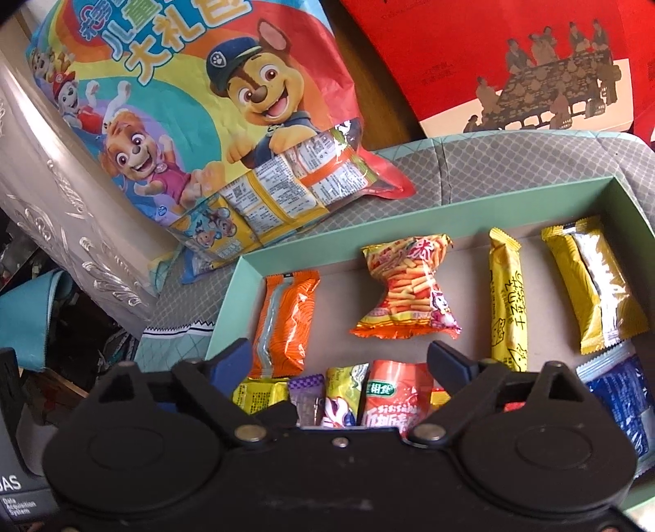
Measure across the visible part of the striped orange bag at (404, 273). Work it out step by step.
True span ~ 7.8 cm
Edges: (404, 238), (406, 338)
Span in pixels = sqrt((406 - 404)**2 + (338 - 238)**2) = 100 px
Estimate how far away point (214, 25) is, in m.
0.22
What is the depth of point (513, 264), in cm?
20.9
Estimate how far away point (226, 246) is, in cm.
40.0
